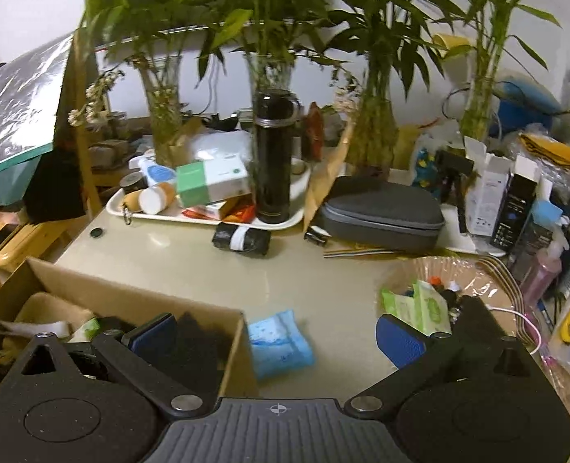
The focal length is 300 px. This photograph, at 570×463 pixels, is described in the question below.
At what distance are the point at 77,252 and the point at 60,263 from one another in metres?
0.043

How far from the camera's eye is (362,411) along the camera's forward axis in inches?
2.12

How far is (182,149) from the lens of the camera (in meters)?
0.649

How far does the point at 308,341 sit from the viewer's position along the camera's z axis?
37.4 cm

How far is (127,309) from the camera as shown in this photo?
9.09 inches

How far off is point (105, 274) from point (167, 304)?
325 mm

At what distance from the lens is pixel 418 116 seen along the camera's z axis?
0.982m

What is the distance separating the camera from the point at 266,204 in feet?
1.826

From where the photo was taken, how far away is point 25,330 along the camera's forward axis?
201 mm

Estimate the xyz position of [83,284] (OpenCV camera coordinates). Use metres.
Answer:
(-0.183, 0.047, 0.233)

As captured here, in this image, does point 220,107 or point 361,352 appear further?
point 220,107

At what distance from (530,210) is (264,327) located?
1.617 ft

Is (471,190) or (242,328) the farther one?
(471,190)

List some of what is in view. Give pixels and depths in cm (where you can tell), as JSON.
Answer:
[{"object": "white tray", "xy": [183, 218], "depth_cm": 57.7}, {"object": "black flask", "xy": [274, 155], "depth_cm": 49.5}, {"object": "grey zip case", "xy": [380, 212], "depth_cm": 46.7}, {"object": "white band", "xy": [241, 239]}, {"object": "box", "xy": [119, 290], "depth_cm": 22.2}, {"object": "light blue tissue pack", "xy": [278, 343], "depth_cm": 34.2}]

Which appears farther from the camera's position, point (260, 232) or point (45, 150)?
point (45, 150)

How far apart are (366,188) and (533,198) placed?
1.054 feet

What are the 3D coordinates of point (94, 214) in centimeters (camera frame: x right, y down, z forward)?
(-60.7, -5.8, 83.9)

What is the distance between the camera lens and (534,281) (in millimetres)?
363
